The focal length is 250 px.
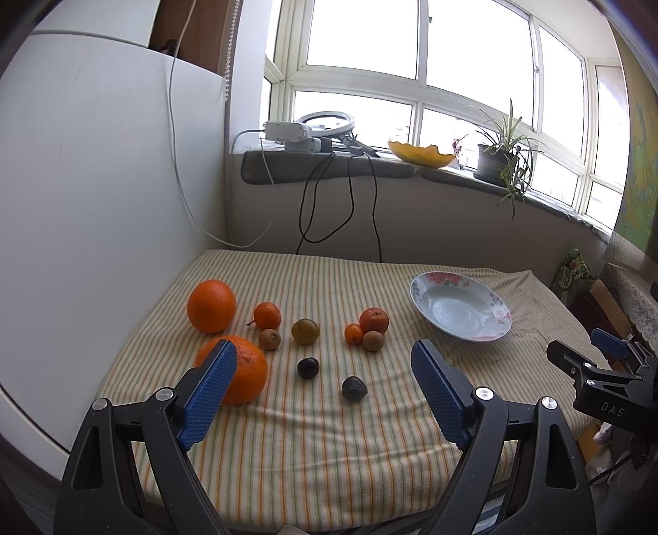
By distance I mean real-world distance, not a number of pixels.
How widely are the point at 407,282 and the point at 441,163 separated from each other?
35.2 centimetres

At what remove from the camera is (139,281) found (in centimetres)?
29.4

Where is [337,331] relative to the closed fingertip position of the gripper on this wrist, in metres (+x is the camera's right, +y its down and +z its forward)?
(0.018, 0.042, 0.201)

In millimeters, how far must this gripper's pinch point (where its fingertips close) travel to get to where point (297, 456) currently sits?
133

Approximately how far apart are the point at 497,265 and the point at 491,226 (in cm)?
14.2

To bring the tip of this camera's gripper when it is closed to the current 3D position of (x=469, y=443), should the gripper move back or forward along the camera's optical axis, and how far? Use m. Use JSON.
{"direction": "back", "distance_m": 0.080}

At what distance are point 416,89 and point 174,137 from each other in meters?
1.266

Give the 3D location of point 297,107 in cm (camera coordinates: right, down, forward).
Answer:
(-14.6, -89.5, 114.0)

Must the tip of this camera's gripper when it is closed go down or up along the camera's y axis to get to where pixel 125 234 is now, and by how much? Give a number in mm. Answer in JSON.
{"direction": "up", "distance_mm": 87}

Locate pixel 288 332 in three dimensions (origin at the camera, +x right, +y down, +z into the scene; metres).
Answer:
(-0.047, 0.077, 0.323)

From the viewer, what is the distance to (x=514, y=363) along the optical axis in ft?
0.888

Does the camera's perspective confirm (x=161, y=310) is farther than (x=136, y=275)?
Yes

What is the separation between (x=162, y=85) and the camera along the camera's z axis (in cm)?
24.0

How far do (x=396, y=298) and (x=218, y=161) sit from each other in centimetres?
49.5

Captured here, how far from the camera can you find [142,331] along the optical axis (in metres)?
0.282

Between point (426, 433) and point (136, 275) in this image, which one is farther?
point (136, 275)

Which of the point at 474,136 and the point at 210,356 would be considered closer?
the point at 210,356

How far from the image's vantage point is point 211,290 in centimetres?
29.2

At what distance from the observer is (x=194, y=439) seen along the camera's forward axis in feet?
0.199

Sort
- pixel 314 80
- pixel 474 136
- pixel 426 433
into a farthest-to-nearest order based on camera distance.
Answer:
pixel 474 136, pixel 314 80, pixel 426 433

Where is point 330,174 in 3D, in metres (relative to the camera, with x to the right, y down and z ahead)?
(0.014, -0.233, 0.560)

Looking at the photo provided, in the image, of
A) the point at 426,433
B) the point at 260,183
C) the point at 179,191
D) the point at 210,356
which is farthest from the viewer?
the point at 260,183

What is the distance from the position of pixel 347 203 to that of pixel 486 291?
371 millimetres

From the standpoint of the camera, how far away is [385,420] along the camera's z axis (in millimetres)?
214

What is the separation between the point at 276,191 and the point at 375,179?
23.9 cm

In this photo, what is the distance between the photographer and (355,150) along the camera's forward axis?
1.950 ft

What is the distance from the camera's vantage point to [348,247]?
64.9 cm
